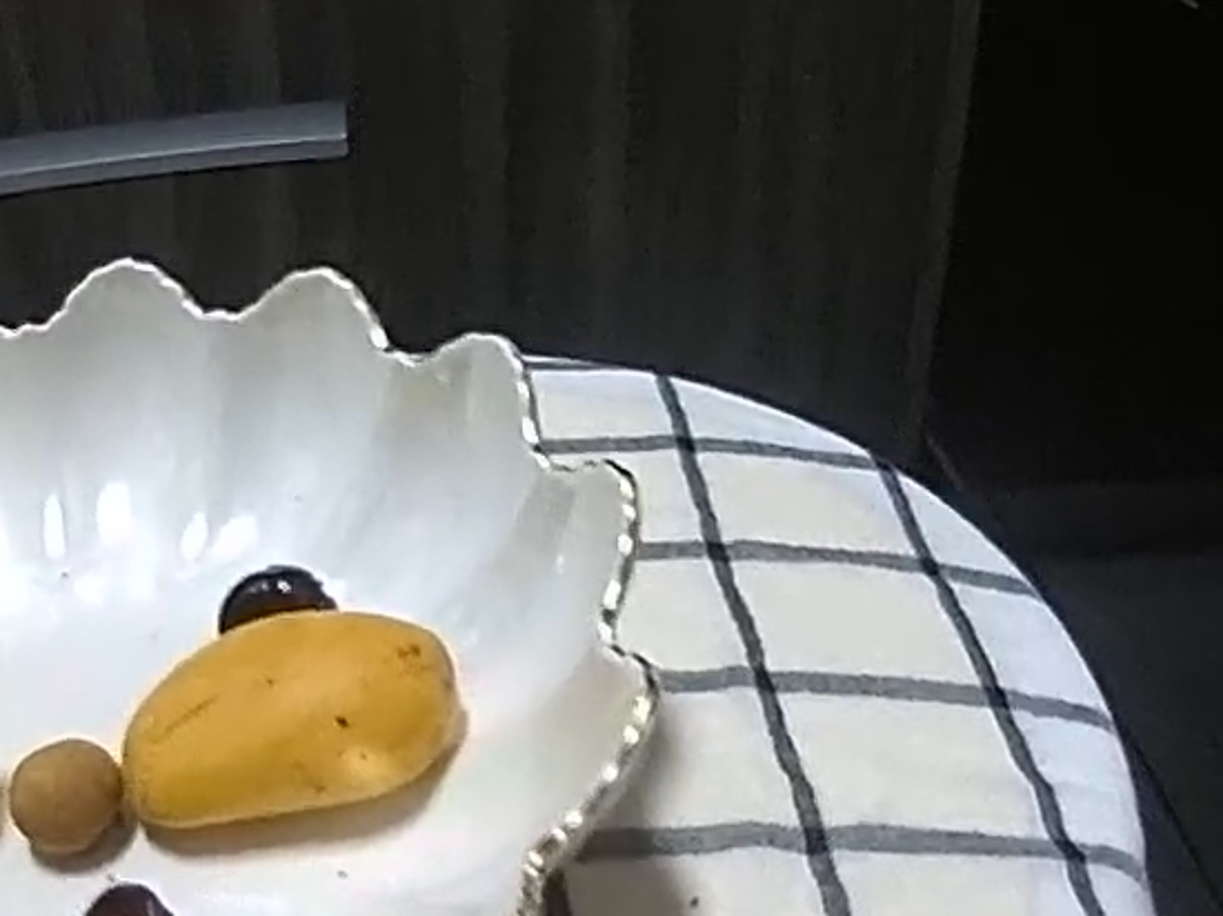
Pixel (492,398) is 7 cm above the table.
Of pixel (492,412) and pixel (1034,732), pixel (492,412) is higher.
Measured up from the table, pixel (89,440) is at 3 cm.
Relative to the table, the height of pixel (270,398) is 5 cm.
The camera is 24 cm above the table.
